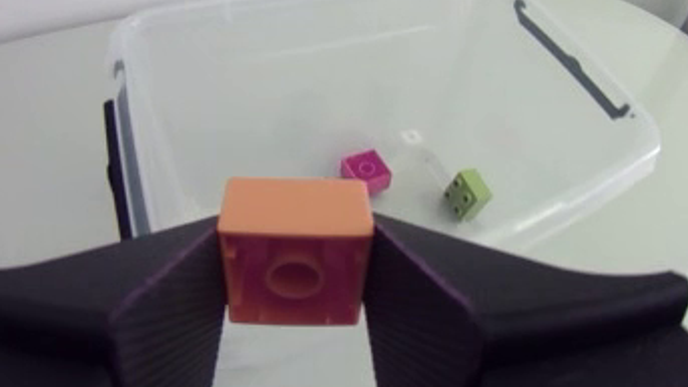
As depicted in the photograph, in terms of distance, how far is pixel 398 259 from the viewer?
3.03 inches

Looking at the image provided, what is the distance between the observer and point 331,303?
0.336 feet

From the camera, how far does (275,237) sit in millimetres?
90

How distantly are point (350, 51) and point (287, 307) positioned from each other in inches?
9.11

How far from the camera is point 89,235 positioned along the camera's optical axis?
325mm

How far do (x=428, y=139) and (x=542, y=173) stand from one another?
0.393ft

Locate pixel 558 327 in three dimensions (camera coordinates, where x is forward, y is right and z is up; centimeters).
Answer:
(4.3, 2.2, -1.5)

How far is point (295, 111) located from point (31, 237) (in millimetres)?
244

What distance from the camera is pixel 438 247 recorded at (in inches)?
3.00

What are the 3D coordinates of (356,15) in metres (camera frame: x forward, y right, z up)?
(0.277, 0.009, 0.114)

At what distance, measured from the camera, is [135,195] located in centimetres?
17.0

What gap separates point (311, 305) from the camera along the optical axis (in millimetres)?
102

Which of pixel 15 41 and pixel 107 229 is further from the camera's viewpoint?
pixel 15 41

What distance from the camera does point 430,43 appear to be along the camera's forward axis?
326mm

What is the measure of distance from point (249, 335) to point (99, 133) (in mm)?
236

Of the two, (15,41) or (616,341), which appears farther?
(15,41)

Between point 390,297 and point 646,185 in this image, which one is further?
point 646,185

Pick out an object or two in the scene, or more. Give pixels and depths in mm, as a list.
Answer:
- orange duplo brick (297, 251): 93 mm
